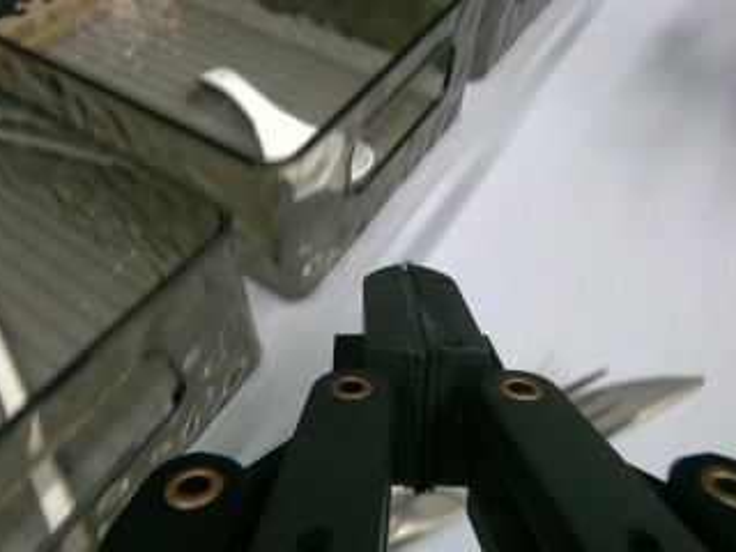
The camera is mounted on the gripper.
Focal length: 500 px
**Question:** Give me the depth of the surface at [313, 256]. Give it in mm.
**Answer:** 189mm

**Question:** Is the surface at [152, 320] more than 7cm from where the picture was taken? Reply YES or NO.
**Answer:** YES

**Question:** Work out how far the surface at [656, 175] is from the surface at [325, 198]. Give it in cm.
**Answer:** 17.6cm

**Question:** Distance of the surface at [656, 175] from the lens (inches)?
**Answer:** 9.7in

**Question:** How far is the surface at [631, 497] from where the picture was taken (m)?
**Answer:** 0.049m

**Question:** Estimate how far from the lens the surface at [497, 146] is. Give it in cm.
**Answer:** 25.7cm

